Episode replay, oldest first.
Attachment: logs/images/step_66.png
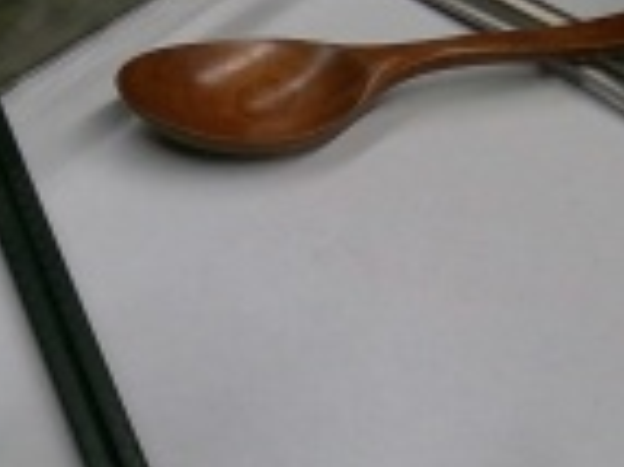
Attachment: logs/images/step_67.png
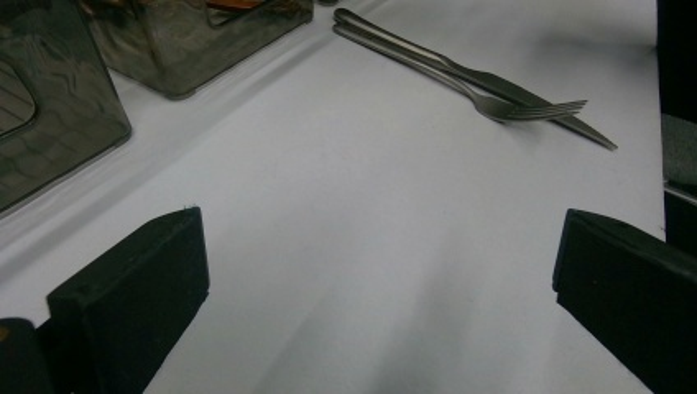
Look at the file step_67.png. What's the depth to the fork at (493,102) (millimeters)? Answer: ~238 millimeters
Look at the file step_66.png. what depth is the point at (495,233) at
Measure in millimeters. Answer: ~240 millimeters
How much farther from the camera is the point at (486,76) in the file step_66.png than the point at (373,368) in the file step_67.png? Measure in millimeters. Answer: 157 millimeters
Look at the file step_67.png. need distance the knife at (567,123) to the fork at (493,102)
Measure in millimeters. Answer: ~48 millimeters
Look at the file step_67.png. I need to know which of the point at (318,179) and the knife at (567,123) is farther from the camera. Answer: the knife at (567,123)
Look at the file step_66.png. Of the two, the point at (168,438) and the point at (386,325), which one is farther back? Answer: the point at (386,325)
